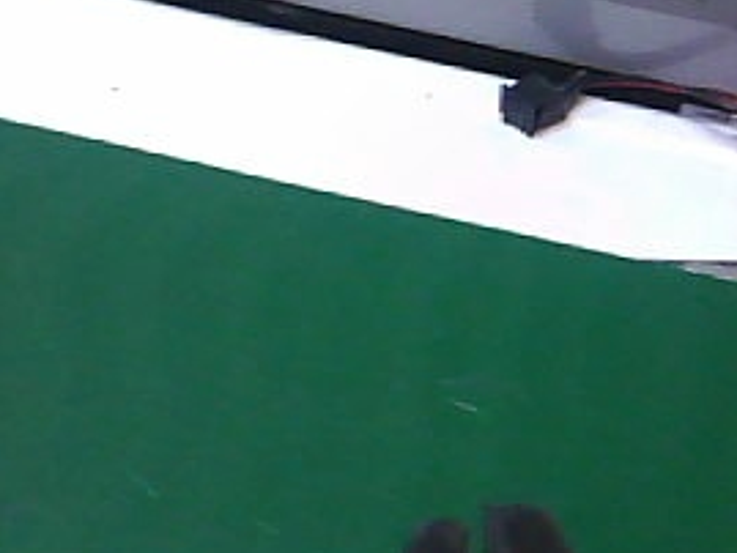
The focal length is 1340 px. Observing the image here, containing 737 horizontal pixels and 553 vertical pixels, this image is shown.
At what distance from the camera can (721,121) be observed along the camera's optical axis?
559mm

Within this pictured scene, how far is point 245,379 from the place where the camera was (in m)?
0.36

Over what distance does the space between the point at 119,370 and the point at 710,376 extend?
0.525 ft

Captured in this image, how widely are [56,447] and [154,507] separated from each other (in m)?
0.03

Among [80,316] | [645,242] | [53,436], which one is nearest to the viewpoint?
[53,436]

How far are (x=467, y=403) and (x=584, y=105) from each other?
0.799 feet

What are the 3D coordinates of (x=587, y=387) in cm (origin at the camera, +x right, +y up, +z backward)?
(6.0, -3.0, -36.2)

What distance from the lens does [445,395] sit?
359 millimetres

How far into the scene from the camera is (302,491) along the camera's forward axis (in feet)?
1.10

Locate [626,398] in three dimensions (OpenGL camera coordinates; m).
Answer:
(0.070, -0.033, -0.359)

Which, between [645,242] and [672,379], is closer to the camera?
[672,379]

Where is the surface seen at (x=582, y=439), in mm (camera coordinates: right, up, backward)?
(56, -43, -349)

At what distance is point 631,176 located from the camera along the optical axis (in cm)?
53.3

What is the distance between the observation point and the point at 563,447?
347 millimetres

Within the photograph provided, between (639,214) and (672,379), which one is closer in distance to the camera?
(672,379)

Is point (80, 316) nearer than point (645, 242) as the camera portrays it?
Yes

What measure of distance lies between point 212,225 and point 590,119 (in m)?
0.21

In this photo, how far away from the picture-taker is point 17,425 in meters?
0.35

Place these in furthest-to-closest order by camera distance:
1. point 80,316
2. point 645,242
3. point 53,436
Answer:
point 645,242 > point 80,316 > point 53,436

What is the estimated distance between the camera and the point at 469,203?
20.37 inches

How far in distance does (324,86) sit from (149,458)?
261 millimetres

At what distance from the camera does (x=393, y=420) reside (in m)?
0.35

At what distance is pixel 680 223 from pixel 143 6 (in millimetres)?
257
